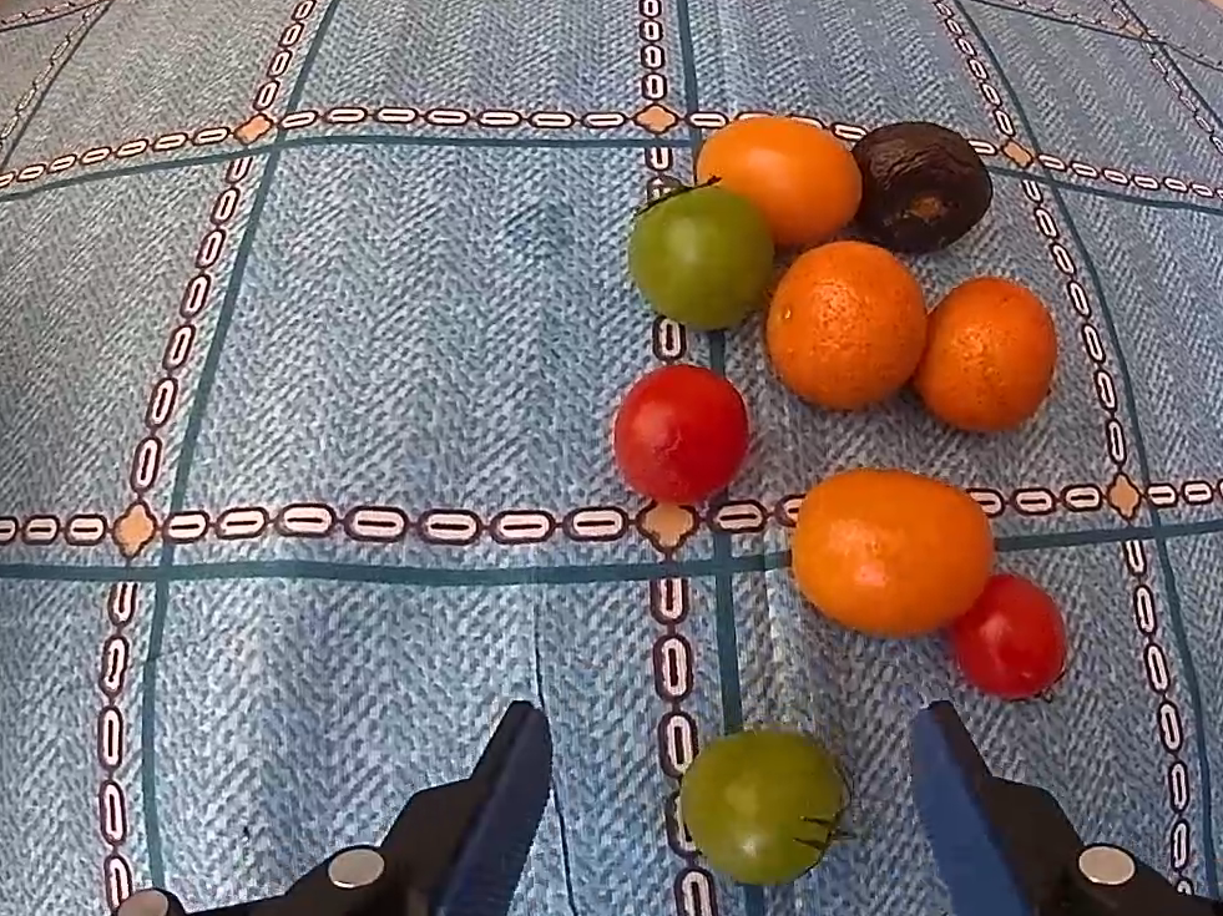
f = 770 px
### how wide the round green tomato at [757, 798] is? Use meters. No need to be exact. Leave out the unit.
0.03

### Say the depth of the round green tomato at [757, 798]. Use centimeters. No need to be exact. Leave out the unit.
13

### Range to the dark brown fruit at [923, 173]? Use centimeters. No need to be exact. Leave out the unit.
18

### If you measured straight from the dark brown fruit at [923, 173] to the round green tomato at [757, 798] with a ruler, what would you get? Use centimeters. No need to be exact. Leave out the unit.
16

